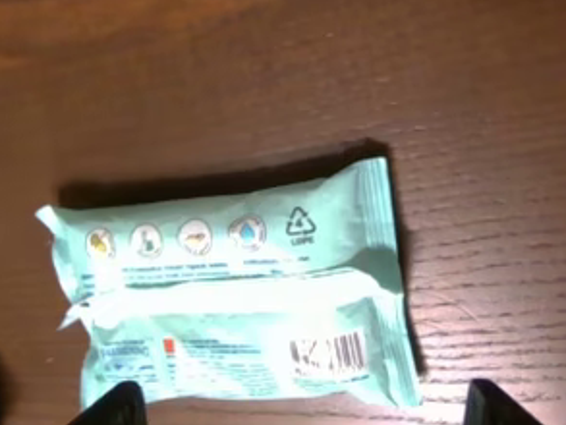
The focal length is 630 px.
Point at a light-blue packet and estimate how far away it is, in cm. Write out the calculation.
Pixel: (232, 290)
Opposite edges: (213, 198), (241, 399)
Size in the image = sqrt((241 - 213)^2 + (399 - 198)^2) = 203 px
Real size: about 7.3 cm
Depth = focal length * real size / size in the image = 630 * 7.3 / 203 = 22.7 cm
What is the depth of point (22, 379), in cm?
28.0
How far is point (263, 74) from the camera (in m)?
0.210
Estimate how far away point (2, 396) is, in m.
0.286
